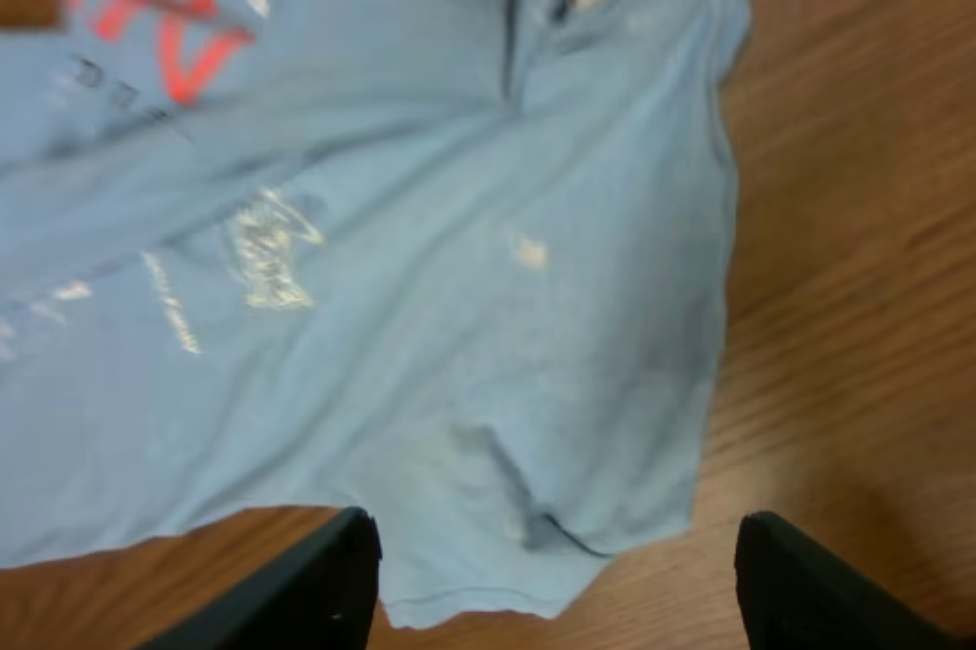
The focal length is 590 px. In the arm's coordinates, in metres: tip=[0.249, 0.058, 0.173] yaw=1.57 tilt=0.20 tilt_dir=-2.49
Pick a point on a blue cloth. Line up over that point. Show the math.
Blue cloth: at (352, 263)
Where the gripper would land: (606, 292)
Gap right in the image ~ -0.125 m
Gap up in the image ~ 0.010 m
Image right, in the arm's axes = (cos(yaw), sin(yaw)) = (cos(1.57), sin(1.57)) = (0.001, 1.000)
Image up, in the arm's axes = (-sin(yaw), cos(yaw)) = (-1.000, 0.001)
Move = gap right * image right + gap up * image up = -0.125 * (0.001, 1.000) + 0.010 * (-1.000, 0.001) = (-0.010, -0.125) m
New position = tip + move = (0.249, 0.058) + (-0.010, -0.125) = (0.239, -0.067) m
Distance to move = sqrt((-0.010)**2 + (-0.125)**2) = 0.125 m
Already lined up (within 0.02 m)? 0.125 >= 0.02, so no
